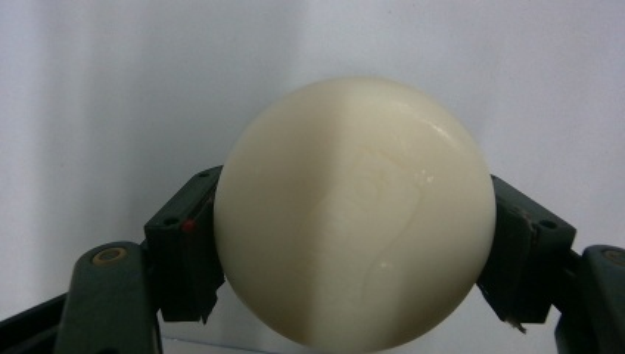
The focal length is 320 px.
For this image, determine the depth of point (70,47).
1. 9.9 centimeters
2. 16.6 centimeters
1.
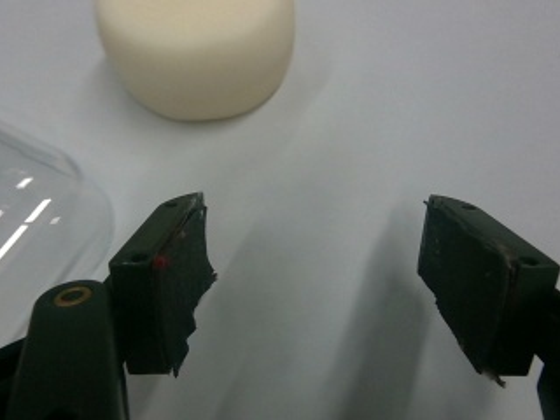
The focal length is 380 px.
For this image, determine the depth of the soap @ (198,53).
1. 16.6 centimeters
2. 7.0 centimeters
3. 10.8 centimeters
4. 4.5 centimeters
3.
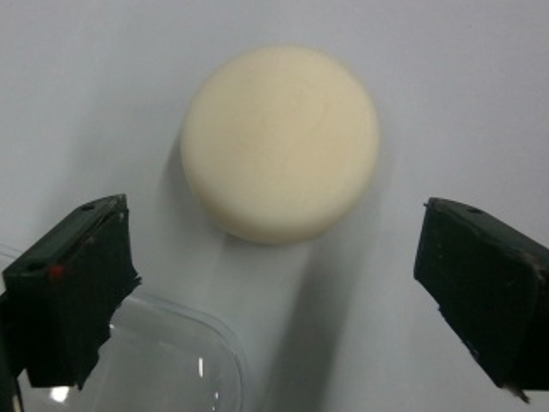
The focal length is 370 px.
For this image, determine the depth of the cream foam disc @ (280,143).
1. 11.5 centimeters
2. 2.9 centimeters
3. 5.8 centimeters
1.
